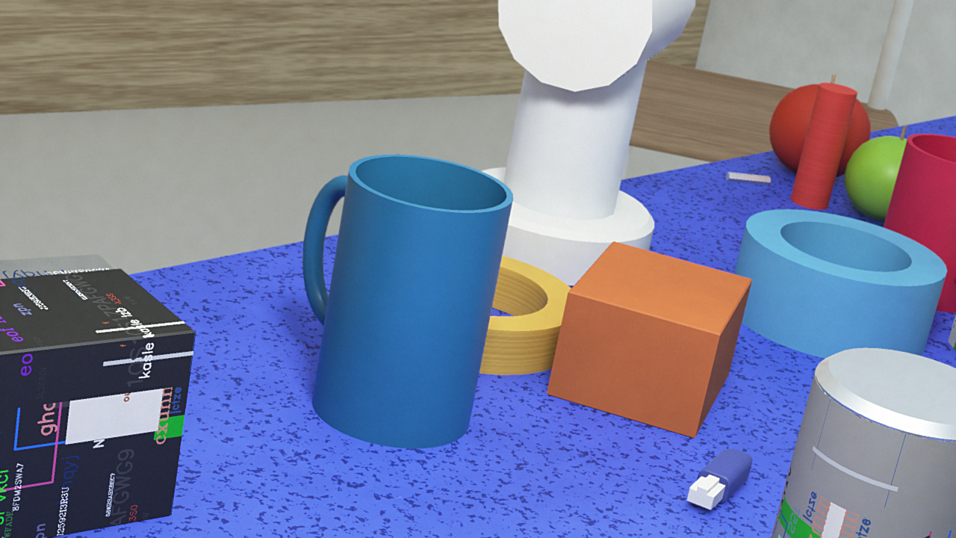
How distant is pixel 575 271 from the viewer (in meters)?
1.024

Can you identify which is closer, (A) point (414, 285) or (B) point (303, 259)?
(A) point (414, 285)

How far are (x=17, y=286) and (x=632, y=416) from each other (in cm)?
31.6

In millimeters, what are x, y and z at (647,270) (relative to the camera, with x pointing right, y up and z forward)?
(85, -1, 916)

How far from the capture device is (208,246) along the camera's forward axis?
3.040 meters

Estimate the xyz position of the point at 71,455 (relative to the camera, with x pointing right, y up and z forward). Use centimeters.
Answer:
(-15.1, -6.9, 67.6)

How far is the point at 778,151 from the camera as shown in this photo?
1.325 m

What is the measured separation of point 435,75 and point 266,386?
10.930ft

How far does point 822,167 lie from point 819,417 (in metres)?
0.600

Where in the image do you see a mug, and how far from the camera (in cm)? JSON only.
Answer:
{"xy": [405, 297], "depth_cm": 78.2}

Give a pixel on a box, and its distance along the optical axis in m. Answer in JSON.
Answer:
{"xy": [649, 338], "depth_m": 0.864}

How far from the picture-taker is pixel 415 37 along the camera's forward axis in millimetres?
4058

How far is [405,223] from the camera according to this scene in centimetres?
77.1

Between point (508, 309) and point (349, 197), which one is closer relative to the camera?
point (349, 197)

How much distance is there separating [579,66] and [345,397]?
27.5 cm

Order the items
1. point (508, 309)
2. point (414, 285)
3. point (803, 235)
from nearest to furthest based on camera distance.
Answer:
point (414, 285) < point (508, 309) < point (803, 235)

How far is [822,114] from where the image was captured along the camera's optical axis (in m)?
1.244

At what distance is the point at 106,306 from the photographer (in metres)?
0.694

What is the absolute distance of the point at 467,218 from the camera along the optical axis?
30.44 inches
